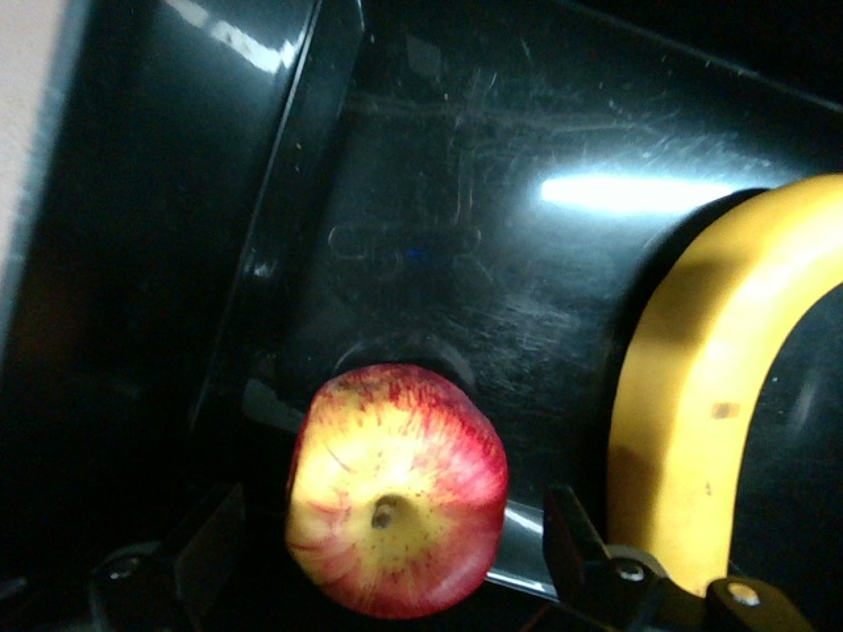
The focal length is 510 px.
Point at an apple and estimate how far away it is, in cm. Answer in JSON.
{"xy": [399, 474], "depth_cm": 13.5}
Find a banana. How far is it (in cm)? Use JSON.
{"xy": [718, 319], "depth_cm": 15.7}
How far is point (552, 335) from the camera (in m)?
0.196
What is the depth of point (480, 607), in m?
0.200
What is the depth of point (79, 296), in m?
0.109
